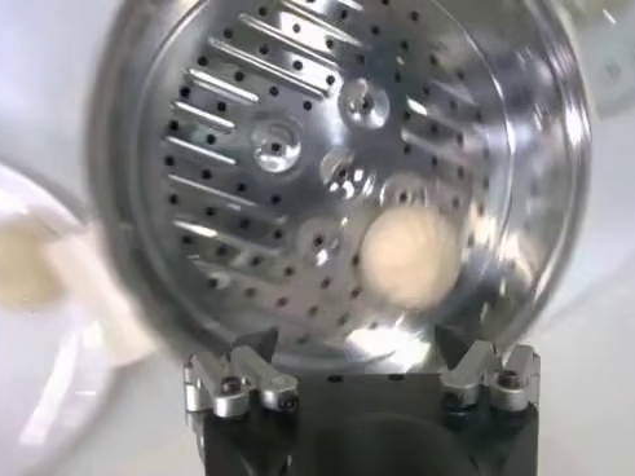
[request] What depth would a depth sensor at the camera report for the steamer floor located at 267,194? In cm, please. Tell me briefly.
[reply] Roughly 30.7 cm.
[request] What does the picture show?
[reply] It shows a round metal steamer with a pale, bun-like item on its perforated floor, a gripper at the bottom edge, and part of a white dish on the left.
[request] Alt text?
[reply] A robot gripper reaches over a shiny perforated steel steamer with a pale round item inside.
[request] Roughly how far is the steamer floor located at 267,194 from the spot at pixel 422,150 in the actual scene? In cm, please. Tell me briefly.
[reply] About 12.4 cm, straight-line.
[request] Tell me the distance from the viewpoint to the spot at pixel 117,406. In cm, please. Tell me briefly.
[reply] Roughly 44.3 cm.
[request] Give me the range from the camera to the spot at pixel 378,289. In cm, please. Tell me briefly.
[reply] Maybe 31.6 cm.
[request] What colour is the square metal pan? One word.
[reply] Silver, but it's round
